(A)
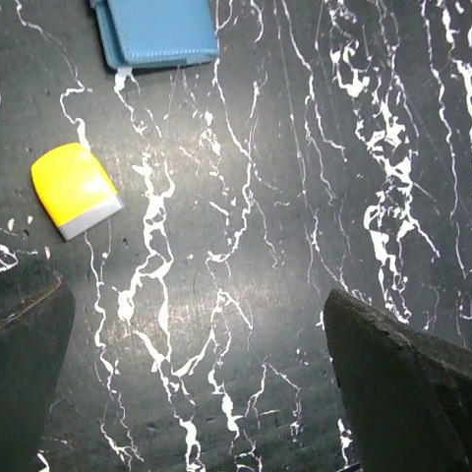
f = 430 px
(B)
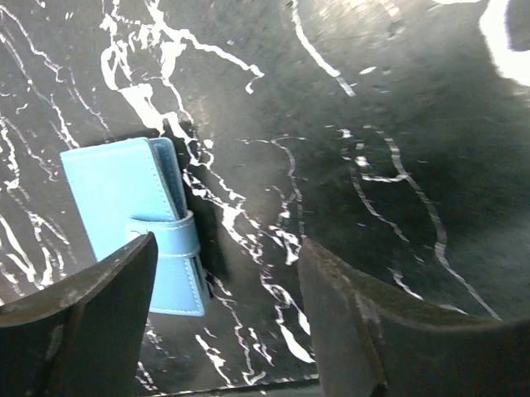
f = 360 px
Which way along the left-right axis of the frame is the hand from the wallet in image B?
right
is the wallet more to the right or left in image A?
left
